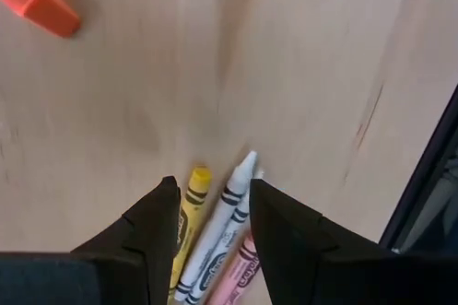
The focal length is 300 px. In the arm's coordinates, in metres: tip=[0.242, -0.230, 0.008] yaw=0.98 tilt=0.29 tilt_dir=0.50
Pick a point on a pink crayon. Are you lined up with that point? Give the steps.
Pink crayon: pixel (237, 275)
Where the gripper would land: (200, 164)
Error right in the picture ≈ 0.022 m
Error up in the picture ≈ -0.080 m
Picture right, in the arm's axes = (cos(yaw), sin(yaw)) = (cos(0.98), sin(0.98)) = (0.557, 0.830)
Picture up, in the arm's axes = (-sin(yaw), cos(yaw)) = (-0.830, 0.557)
Move = error right × picture right + error up × picture up = 0.022 × (0.557, 0.830) + (-0.080) × (-0.830, 0.557) = (0.079, -0.026) m
Goal = tip + move = (0.242, -0.230) + (0.079, -0.026) = (0.321, -0.256) m
Distance to move = √(0.079² + (-0.026)²) = 0.083 m
Lined up (within 0.02 m)? 0.083 ≥ 0.02, so no
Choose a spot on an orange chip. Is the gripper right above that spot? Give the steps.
Orange chip: pixel (29, 1)
Where the gripper would land: (200, 164)
Error right in the picture ≈ -0.051 m
Error up in the picture ≈ 0.065 m
Picture right, in the arm's axes = (cos(yaw), sin(yaw)) = (cos(0.98), sin(0.98)) = (0.557, 0.830)
Picture up, in the arm's axes = (-sin(yaw), cos(yaw)) = (-0.830, 0.557)
Move = error right × picture right + error up × picture up = -0.051 × (0.557, 0.830) + 0.065 × (-0.830, 0.557) = (-0.082, -0.006) m
Goal = tip + move = (0.242, -0.230) + (-0.082, -0.006) = (0.160, -0.236) m
Distance to move = √((-0.082)² + (-0.006)²) = 0.082 m
Lined up (within 0.02 m)? 0.082 ≥ 0.02, so no
